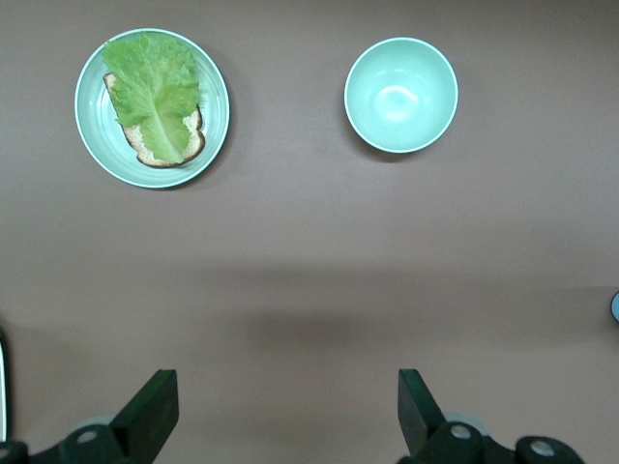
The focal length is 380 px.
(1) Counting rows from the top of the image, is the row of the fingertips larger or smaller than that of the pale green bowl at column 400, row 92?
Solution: The row number is larger for the fingertips.
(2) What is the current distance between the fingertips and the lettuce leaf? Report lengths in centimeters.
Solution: Around 42.6 centimeters, I'd say.
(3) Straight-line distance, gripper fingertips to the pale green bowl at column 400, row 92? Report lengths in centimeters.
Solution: Looks like 42.2 centimeters.
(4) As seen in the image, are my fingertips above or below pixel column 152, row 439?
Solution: In the image, the fingertips are above pixel column 152, row 439.
